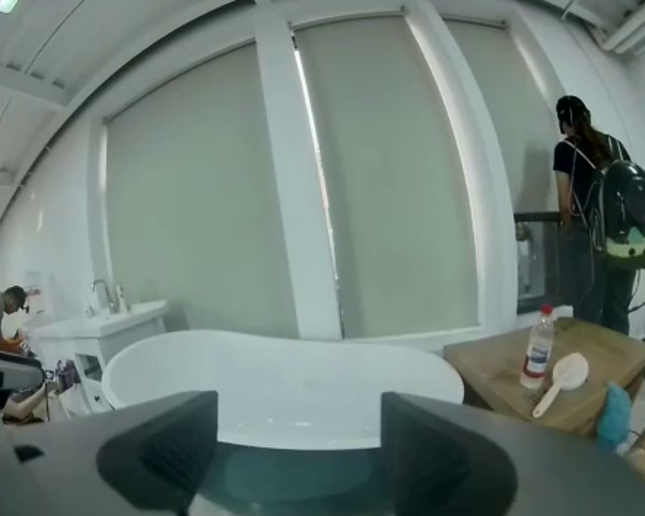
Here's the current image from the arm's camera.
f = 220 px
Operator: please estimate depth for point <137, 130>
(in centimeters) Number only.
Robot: 128.3
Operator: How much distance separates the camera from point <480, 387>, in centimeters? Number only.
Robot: 50.4
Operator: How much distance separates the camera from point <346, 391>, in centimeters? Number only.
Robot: 84.7
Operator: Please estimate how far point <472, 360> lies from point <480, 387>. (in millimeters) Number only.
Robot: 123
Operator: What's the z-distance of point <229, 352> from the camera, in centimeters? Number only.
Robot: 97.4
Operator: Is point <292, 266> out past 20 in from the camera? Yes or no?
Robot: yes
